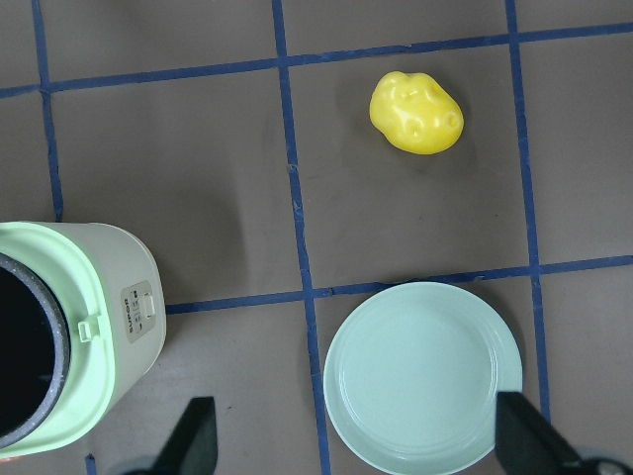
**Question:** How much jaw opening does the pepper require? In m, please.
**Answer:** 0.091 meters

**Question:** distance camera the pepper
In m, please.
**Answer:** 0.427 meters

